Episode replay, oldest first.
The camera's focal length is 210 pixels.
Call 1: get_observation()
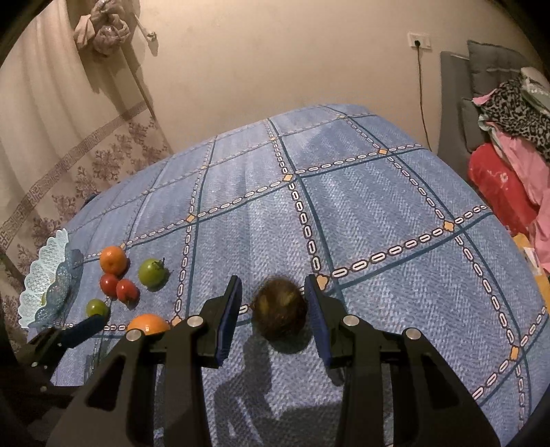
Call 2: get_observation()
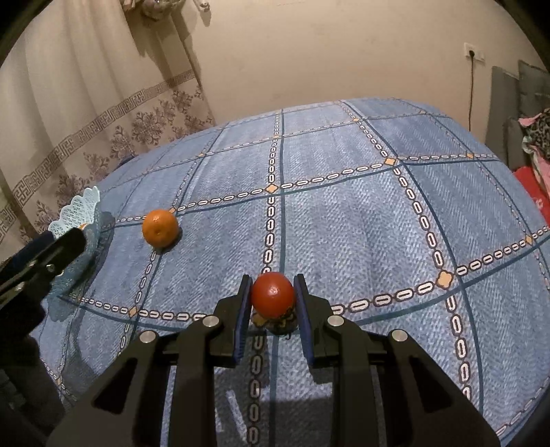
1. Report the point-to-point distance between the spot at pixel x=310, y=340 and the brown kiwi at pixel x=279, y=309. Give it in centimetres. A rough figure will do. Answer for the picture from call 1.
about 5cm
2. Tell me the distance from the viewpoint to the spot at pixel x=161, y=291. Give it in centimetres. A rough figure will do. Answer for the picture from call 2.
about 16cm
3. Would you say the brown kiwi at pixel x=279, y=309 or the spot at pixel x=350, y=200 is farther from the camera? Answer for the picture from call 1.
the spot at pixel x=350, y=200
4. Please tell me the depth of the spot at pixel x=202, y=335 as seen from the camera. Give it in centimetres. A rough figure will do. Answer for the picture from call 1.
about 7cm
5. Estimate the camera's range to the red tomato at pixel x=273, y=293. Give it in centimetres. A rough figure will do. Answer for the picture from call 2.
about 10cm
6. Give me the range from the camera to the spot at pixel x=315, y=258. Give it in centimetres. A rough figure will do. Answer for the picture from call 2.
about 15cm
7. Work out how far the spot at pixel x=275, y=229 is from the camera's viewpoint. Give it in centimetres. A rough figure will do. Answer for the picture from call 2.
about 18cm
